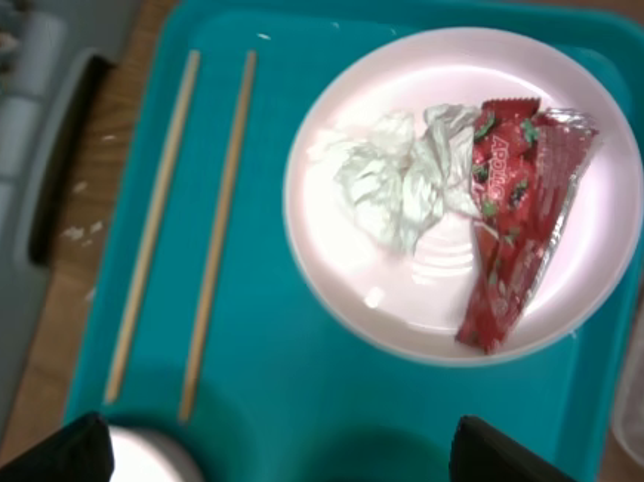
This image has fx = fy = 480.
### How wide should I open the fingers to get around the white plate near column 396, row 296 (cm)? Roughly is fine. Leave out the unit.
19

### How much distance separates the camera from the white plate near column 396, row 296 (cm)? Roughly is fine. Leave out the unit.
28

